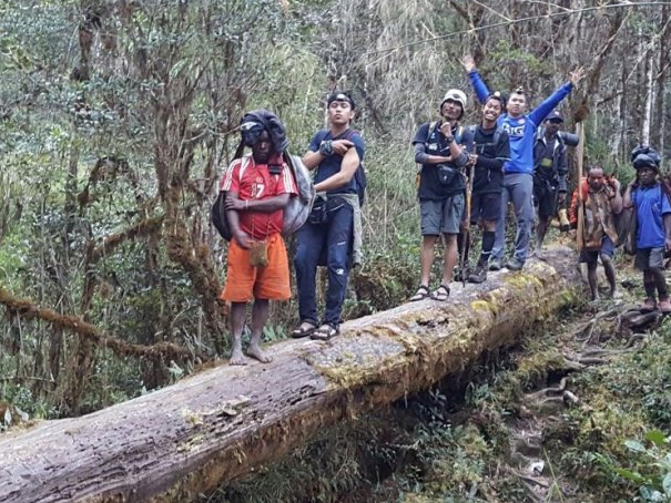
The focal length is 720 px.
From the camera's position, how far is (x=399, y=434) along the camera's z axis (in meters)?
6.66

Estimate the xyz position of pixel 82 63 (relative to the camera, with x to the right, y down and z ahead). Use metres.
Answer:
(-2.59, -1.93, 7.30)

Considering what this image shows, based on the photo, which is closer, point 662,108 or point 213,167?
point 213,167

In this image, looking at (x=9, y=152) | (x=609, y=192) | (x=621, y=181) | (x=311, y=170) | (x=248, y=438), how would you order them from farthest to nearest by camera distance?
1. (x=621, y=181)
2. (x=609, y=192)
3. (x=9, y=152)
4. (x=311, y=170)
5. (x=248, y=438)

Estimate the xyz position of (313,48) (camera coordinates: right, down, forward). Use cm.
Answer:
(-33, -300, 1062)

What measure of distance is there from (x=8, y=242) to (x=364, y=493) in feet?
13.8

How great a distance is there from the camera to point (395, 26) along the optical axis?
11.8m

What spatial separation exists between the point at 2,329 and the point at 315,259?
3156mm

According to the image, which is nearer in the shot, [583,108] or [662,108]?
[583,108]

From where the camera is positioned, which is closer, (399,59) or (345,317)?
(345,317)

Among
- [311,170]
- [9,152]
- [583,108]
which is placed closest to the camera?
[311,170]

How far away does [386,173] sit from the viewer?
33.0ft

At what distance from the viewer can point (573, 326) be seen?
9.12 metres

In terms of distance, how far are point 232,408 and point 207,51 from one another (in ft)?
12.1

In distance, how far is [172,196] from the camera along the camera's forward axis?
6.77 meters

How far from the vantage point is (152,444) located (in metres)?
4.08

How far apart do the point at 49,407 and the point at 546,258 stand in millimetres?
6282

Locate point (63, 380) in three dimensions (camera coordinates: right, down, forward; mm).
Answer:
(-2553, 1214, 6702)

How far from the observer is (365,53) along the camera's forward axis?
11.0 m

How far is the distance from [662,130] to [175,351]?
14.7 meters

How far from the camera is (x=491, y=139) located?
25.2ft

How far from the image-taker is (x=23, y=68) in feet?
21.9

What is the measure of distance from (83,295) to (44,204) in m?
0.97
